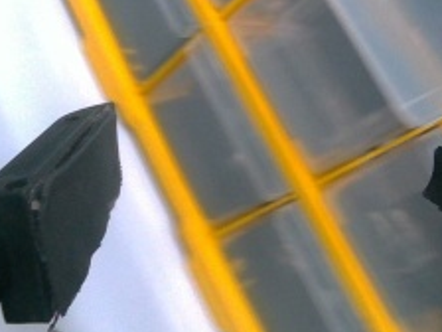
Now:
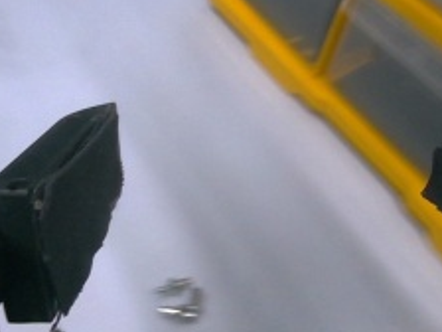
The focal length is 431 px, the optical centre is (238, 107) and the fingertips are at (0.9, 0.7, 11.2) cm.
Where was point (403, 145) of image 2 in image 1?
[191, 176]
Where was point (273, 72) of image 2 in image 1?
[98, 72]
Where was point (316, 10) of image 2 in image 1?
[161, 39]
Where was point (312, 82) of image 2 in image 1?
[134, 97]
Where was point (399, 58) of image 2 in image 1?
[217, 111]
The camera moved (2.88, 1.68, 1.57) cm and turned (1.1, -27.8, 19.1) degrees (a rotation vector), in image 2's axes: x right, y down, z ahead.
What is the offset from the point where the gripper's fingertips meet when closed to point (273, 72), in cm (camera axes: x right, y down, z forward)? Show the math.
Match in image 1: (98, 72)
Lens distortion: small
Corrected for the turn = (98, 72) rotated by (-1.1, 27.8, -19.1) degrees = (306, 93)
Shift in x = 306 - 273 = 33 px
Pixels from centre = 306 - 238 = 68 px
Depth = (focal length · move right - pixels from centre · move ahead) / shift = (431 · 2.88 - 68 · 1.57) / 33 = (1241.28 - 106.76) / 33 = 1134.52 / 33 = 34.4 cm
Right of the camera = (x - centre x) · depth / focal length = (273 - 238) · 34.4 / 431 = 2.8 cm
Down from the camera = (y - centre y) · depth / focal length = (72 - 107) · 34.4 / 431 = -2.8 cm
Offset = (right, down, depth) - fingertips = (2.8, -2.8, 34.4) - (0.9, 0.7, 11.2) = (1.9, -3.5, 23.2) cm
If I closed now, would that point be between the fingertips? no
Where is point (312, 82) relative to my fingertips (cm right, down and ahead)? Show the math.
Match in image 1: (134, 97)
Lens distortion: small
Corrected for the turn = (134, 97) rotated by (-1.1, 27.8, -19.1) degrees = (347, 105)
Shift in x = 347 - 312 = 35 px
Pixels from centre = 347 - 238 = 109 px
Depth = (focal length · move right - pixels from centre · move ahead) / shift = (431 · 2.88 - 109 · 1.57) / 35 = (1241.28 - 171.13) / 35 = 1070.15 / 35 = 30.6 cm
Right of the camera = (x - centre x) · depth / focal length = (312 - 238) · 30.6 / 431 = 5.3 cm
Down from the camera = (y - centre y) · depth / focal length = (82 - 107) · 30.6 / 431 = -1.8 cm
Offset = (right, down, depth) - fingertips = (5.3, -1.8, 30.6) - (0.9, 0.7, 11.2) = (4.4, -2.5, 19.4) cm
If I closed now, would that point be between the fingertips? no
